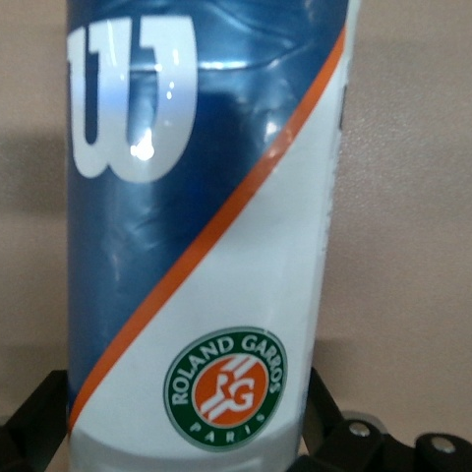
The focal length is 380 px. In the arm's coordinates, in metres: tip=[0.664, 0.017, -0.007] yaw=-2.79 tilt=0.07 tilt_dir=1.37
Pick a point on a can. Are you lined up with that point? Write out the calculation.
Can: pixel (199, 236)
Spot straight below the gripper: (184, 376)
Gap right in the picture ≈ 0.012 m
Gap up in the picture ≈ 0.074 m
Picture right, in the arm's axes = (cos(yaw), sin(yaw)) = (cos(-2.79), sin(-2.79)) = (-0.939, -0.344)
Picture up, in the arm's axes = (-sin(yaw), cos(yaw)) = (0.344, -0.939)
Move = gap right · picture right + gap up · picture up = 0.012 · (-0.939, -0.344) + 0.074 · (0.344, -0.939) = (0.014, -0.074) m
Goal = tip + move = (0.664, 0.017) + (0.014, -0.074) = (0.678, -0.057) m
Distance to move = √(0.014² + (-0.074)²) = 0.075 m
Lined up (within 0.02 m)? 0.075 ≥ 0.02, so no
